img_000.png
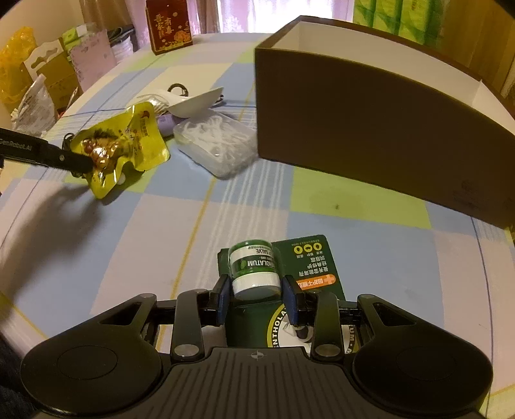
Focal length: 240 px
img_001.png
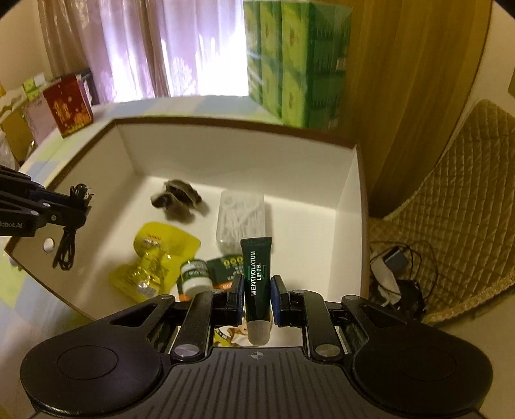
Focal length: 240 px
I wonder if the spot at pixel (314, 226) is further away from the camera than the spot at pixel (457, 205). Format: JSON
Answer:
{"estimate": false}
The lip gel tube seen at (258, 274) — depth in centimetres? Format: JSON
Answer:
{"estimate_cm": 11.7}
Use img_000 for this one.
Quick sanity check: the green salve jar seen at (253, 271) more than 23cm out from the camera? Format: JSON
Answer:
{"estimate": false}
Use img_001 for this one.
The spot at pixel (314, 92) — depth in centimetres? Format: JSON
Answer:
{"estimate_cm": 35.8}
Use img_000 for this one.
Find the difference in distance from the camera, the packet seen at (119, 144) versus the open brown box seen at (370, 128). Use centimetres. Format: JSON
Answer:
{"estimate_cm": 3.8}
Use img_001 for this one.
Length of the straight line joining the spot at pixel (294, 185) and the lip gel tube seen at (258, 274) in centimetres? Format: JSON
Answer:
{"estimate_cm": 20.9}
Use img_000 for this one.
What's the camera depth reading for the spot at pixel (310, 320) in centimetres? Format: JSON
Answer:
{"estimate_cm": 9.4}
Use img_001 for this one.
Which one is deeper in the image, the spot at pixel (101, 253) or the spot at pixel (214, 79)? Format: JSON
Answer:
{"estimate": "spot at pixel (214, 79)"}
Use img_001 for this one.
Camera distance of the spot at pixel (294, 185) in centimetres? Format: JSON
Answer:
{"estimate_cm": 30.7}
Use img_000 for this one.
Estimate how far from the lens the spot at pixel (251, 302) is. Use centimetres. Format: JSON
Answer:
{"estimate_cm": 13.2}
